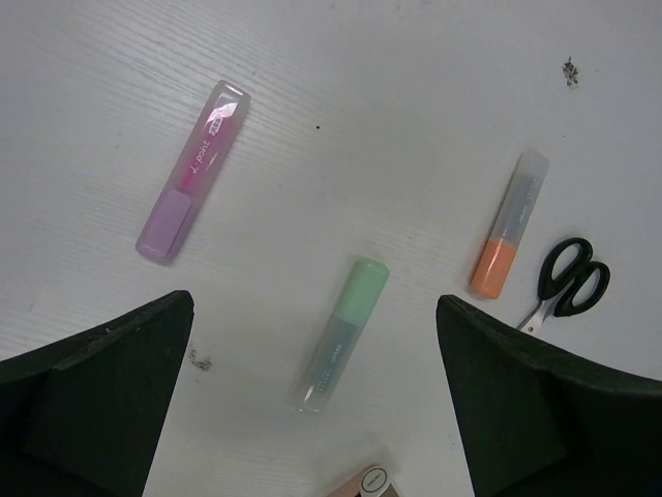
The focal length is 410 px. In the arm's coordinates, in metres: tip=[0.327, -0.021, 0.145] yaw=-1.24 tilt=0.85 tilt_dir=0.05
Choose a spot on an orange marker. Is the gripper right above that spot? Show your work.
Orange marker: pixel (500, 251)
Spot straight below the gripper: (262, 265)
Offset right in the picture ≈ 0.175 m
Offset up in the picture ≈ 0.009 m
Picture right, in the arm's axes = (cos(yaw), sin(yaw)) = (cos(-1.24), sin(-1.24)) = (0.325, -0.946)
Picture up, in the arm's axes = (-sin(yaw), cos(yaw)) = (0.946, 0.325)
Move = offset right × picture right + offset up × picture up = 0.175 × (0.325, -0.946) + 0.009 × (0.946, 0.325) = (0.065, -0.163) m
New position = tip + move = (0.327, -0.021) + (0.065, -0.163) = (0.392, -0.184) m
Distance to move = √(0.065² + (-0.163)²) = 0.175 m
Lined up (within 0.02 m)? 0.175 ≥ 0.02, so no
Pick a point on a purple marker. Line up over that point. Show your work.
Purple marker: pixel (199, 165)
Spot straight below the gripper: (262, 265)
Offset right in the picture ≈ -0.040 m
Offset up in the picture ≈ 0.063 m
Picture right, in the arm's axes = (cos(yaw), sin(yaw)) = (cos(-1.24), sin(-1.24)) = (0.325, -0.946)
Picture up, in the arm's axes = (-sin(yaw), cos(yaw)) = (0.946, 0.325)
Move = offset right × picture right + offset up × picture up = -0.040 × (0.325, -0.946) + 0.063 × (0.946, 0.325) = (0.047, 0.058) m
New position = tip + move = (0.327, -0.021) + (0.047, 0.058) = (0.374, 0.037) m
Distance to move = √(0.047² + 0.058²) = 0.075 m
Already lined up (within 0.02 m)? 0.075 ≥ 0.02, so no
